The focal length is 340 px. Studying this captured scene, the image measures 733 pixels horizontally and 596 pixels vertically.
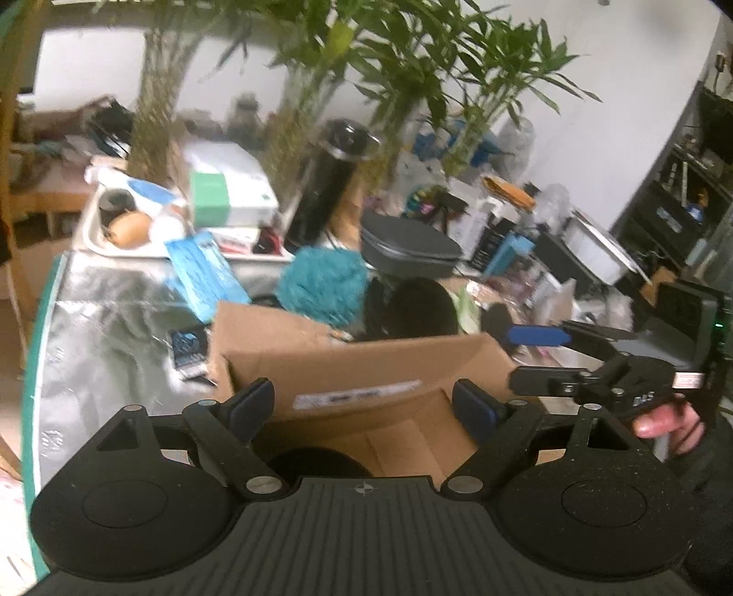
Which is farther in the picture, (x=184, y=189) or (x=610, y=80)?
(x=610, y=80)

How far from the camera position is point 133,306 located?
350 mm

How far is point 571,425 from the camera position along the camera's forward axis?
0.273ft

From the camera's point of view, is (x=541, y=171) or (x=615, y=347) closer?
(x=615, y=347)

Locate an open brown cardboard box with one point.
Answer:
[358,361]

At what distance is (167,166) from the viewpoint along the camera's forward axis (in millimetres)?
454

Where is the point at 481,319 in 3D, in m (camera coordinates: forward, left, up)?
(0.617, -0.223, -0.027)

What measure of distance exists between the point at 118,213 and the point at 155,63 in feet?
0.80

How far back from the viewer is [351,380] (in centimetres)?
25.2

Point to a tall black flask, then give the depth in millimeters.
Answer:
[328,183], 491 millimeters

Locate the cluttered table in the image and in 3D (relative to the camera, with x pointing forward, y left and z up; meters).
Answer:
(114,312), at (0.329, 0.299, -0.009)

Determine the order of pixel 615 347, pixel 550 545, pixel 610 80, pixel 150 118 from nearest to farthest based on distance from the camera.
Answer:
pixel 550 545, pixel 615 347, pixel 150 118, pixel 610 80

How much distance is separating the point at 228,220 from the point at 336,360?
341 millimetres

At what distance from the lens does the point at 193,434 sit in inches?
2.97

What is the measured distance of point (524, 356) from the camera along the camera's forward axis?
0.60m

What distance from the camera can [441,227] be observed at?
826mm

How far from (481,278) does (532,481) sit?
0.73 metres

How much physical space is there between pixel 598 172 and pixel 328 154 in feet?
4.05

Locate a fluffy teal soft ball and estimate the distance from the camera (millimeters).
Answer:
(323, 286), 399 millimeters

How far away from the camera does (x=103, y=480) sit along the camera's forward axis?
0.05 m

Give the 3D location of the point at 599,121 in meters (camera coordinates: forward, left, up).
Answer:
(1.015, -0.997, 0.773)
